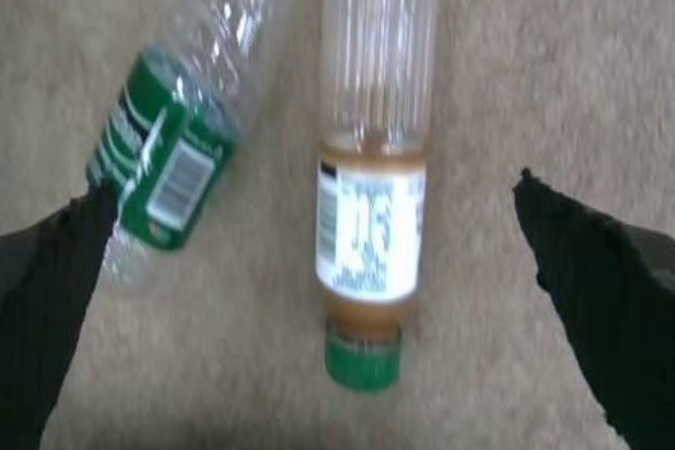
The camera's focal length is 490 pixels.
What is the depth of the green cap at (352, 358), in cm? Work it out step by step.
True size ≈ 3.7 cm
Opposite edges: (325, 353), (399, 367)
Apparent size = √((399 - 325)² + (367 - 353)²) = 75 px
Distance from the camera = focal length × true size / apparent size = 490 × 3.7 / 75 = 24.2 cm
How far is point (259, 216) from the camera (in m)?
0.288
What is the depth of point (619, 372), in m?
0.094
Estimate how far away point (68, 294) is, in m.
0.102
